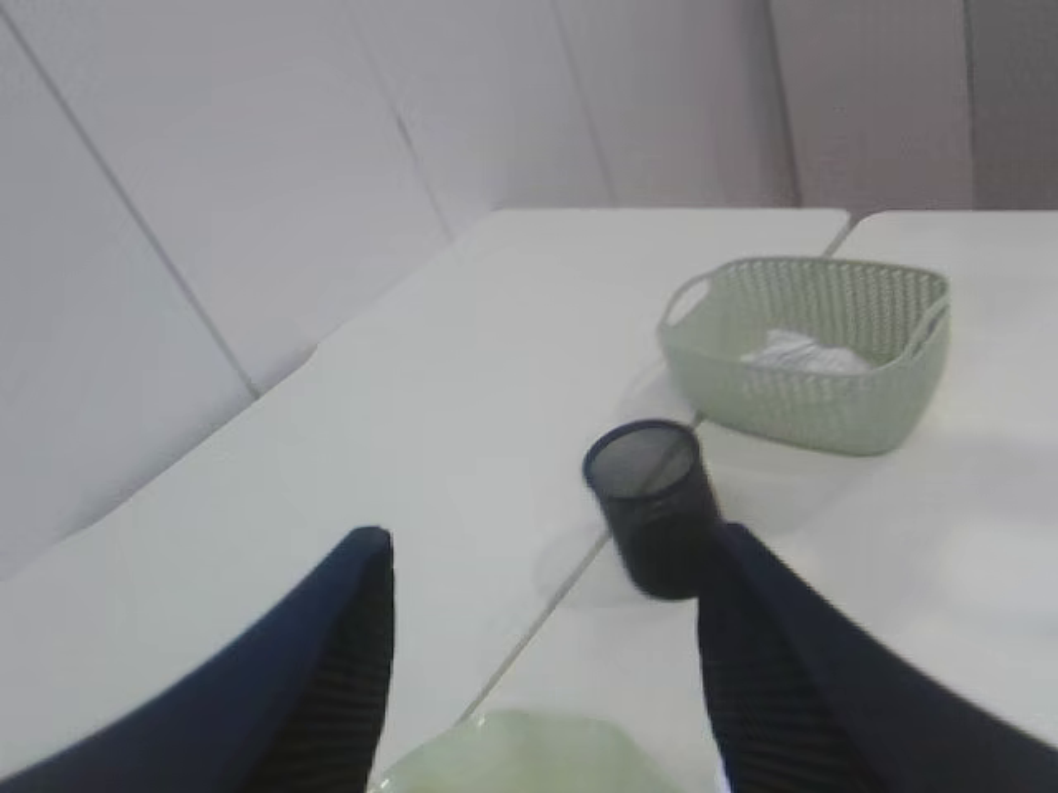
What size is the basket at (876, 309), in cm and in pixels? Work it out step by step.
True size ~ 21.8 cm
Opposite edges: (658, 329), (941, 369)
Size in pixels = sqrt((941 - 658)**2 + (369 - 329)**2) = 286 px
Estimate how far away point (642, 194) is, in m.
1.681
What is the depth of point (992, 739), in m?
0.068
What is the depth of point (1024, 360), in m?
0.658
